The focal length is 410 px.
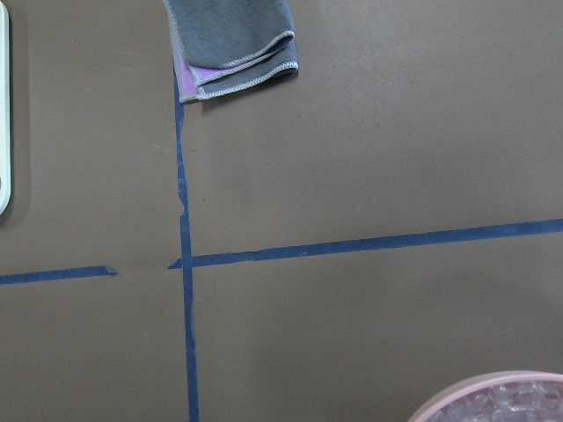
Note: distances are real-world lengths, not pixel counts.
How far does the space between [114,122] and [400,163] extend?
28.8 cm

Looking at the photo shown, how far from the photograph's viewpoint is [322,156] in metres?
0.369

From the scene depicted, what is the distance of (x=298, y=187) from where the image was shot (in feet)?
1.214

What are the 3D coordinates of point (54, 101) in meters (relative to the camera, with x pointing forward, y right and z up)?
(0.440, -0.247, 0.117)

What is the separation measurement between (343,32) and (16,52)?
0.369 metres

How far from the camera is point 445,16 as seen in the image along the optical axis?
35.9 centimetres

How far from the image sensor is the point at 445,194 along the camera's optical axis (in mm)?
342

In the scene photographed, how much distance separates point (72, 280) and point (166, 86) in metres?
0.217

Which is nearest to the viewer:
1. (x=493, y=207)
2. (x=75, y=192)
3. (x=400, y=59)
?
(x=493, y=207)

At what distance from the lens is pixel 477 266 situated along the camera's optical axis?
13.00 inches

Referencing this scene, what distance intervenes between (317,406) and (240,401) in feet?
0.223

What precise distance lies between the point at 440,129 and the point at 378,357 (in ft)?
0.655

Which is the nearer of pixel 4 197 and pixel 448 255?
pixel 448 255

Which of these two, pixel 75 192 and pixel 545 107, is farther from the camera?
pixel 75 192

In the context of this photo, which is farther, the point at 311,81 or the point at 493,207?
the point at 311,81

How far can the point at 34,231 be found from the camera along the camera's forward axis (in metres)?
0.426

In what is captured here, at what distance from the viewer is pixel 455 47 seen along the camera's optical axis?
355 mm

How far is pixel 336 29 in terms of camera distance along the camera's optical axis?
1.245 feet

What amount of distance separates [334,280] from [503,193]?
156 mm

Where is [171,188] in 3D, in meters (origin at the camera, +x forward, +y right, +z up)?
(0.397, -0.108, 0.021)

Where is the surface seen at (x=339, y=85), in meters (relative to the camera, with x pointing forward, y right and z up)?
(0.373, 0.053, 0.114)

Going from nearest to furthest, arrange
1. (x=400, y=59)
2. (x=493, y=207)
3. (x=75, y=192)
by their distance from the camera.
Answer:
1. (x=493, y=207)
2. (x=400, y=59)
3. (x=75, y=192)

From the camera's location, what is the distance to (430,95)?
1.162 ft
